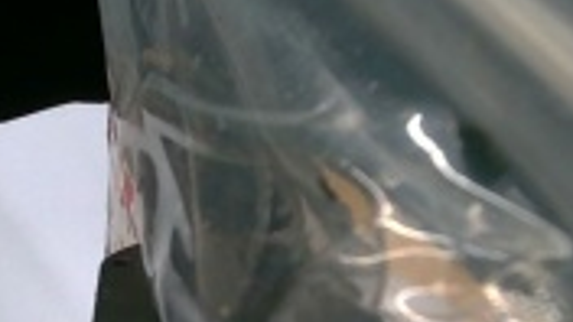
Which is the more faraway one, the spot at pixel (30, 294) or the spot at pixel (11, 170)? the spot at pixel (11, 170)
Calculate the distance from the spot at pixel (60, 261) to the spot at pixel (30, 294). approx. 1.6in
If you stretched a string from the spot at pixel (11, 170) straight to the spot at pixel (69, 206), how long would it be? approx. 3.0in
How far into the scene is the spot at pixel (60, 261), counting from the camera? approx. 20.8in
Depth to the spot at pixel (69, 206), please. approx. 23.1in
